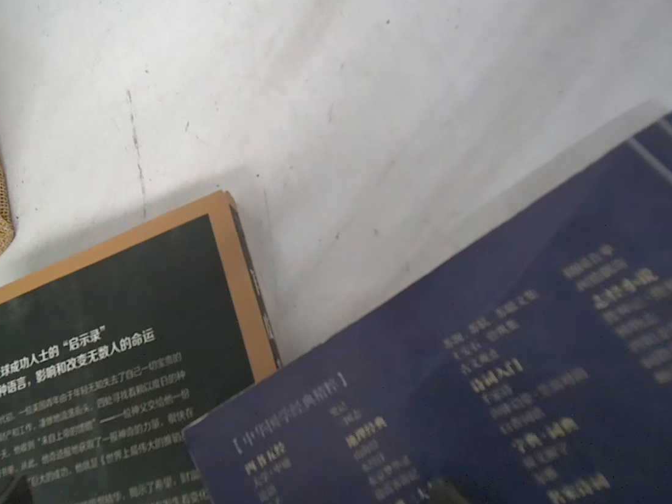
Q1. How far apart, point to point, are the navy book near column 544, row 376 and the spot at column 83, row 435, in millimeters? Leave out the unit.
A1. 128

Q2. How far apart, point to point, are the spot at column 416, row 96 and the spot at column 239, row 377, in millimeters? Leave out the unit.
A2. 89

Q3. How far apart, point to point, are the spot at column 417, row 414 and the spot at column 375, row 355, in millimeters? Leave out the unit.
A3. 15

